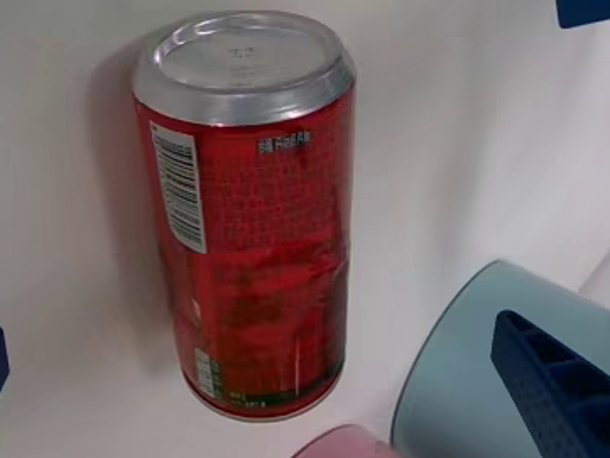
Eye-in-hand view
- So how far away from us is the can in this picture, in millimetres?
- 137 millimeters
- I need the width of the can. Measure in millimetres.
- 48 millimeters
